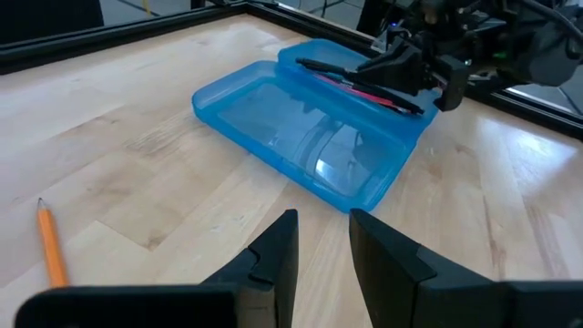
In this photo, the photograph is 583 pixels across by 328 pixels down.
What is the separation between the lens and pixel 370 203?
0.847 feet

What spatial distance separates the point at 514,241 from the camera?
0.279m

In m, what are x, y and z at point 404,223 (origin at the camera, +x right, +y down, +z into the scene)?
(0.099, 0.050, 0.265)

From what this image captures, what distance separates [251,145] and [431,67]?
21.3 centimetres

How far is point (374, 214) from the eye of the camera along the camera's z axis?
26.4cm

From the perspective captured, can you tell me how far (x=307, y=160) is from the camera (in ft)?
0.969

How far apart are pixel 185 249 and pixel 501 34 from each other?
362 mm

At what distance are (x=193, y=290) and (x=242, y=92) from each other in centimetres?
34.1

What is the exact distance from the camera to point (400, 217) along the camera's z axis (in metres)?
0.270

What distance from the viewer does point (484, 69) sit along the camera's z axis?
12.88 inches

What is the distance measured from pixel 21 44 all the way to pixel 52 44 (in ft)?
0.086

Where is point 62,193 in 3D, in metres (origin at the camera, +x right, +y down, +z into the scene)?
(-0.166, 0.019, 0.210)

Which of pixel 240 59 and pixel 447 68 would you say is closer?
pixel 447 68

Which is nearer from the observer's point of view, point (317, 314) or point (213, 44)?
point (317, 314)

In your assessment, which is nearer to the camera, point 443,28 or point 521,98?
point 443,28

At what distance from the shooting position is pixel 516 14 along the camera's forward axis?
29.2 centimetres

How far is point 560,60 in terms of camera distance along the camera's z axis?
28.7 cm

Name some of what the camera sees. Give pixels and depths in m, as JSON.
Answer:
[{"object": "box", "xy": [310, 145], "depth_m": 0.316}]
